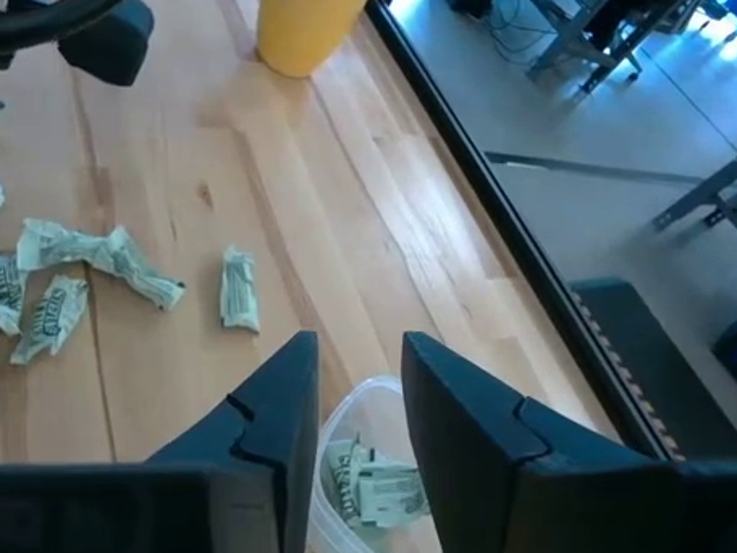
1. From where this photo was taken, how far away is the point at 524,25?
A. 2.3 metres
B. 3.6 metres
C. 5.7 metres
B.
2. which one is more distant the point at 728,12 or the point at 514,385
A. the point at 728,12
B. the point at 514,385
A.
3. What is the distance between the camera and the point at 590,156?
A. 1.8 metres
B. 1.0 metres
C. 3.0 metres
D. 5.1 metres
C.
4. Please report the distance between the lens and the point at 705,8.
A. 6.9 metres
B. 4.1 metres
B.
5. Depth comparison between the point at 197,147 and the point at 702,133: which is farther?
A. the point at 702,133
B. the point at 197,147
A.
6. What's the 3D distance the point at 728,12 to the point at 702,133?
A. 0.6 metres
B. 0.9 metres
B.
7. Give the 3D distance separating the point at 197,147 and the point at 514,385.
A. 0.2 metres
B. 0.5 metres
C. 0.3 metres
C.
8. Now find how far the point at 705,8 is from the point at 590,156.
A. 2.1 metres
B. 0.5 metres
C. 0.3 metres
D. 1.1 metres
A.
